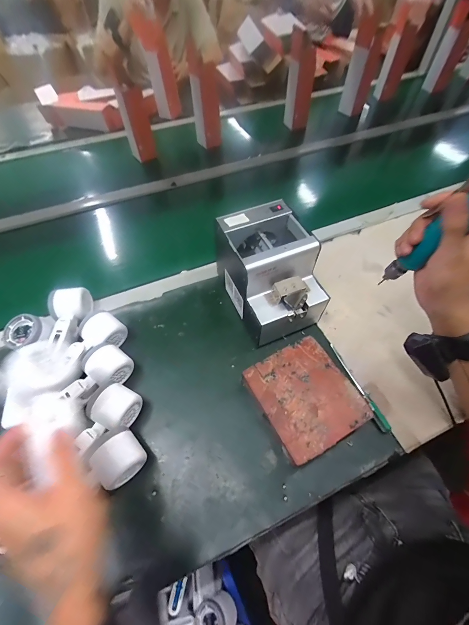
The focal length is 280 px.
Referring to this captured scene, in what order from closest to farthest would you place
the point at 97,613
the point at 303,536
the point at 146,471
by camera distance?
the point at 97,613
the point at 146,471
the point at 303,536

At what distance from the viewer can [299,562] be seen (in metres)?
0.429

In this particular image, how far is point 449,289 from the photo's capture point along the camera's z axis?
0.315m

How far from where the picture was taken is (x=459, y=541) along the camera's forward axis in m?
0.405

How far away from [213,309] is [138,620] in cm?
39.3

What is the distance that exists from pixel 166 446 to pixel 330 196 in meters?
1.428

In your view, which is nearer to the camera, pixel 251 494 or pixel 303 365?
pixel 251 494

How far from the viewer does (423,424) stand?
16.14 inches

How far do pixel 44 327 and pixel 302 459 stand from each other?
43.4 centimetres

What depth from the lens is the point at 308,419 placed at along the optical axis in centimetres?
37.5

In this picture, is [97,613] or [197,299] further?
[197,299]

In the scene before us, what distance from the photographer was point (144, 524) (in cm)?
34.4

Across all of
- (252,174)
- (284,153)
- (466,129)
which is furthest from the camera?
(466,129)

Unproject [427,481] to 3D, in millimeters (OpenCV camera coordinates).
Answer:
(344, 300, 491)

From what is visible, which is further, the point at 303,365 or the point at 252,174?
the point at 252,174

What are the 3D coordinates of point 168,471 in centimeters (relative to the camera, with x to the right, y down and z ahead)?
(-9.0, 21.8, 37.8)

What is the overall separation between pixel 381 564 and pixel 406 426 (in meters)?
0.196

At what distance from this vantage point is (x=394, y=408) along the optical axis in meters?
0.428

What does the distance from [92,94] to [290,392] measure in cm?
120.2

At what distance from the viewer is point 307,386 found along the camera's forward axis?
397mm

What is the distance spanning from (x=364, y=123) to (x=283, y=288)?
4.100 ft

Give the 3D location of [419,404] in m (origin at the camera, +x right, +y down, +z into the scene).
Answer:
(0.286, 0.142, 0.426)

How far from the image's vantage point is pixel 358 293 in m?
0.545
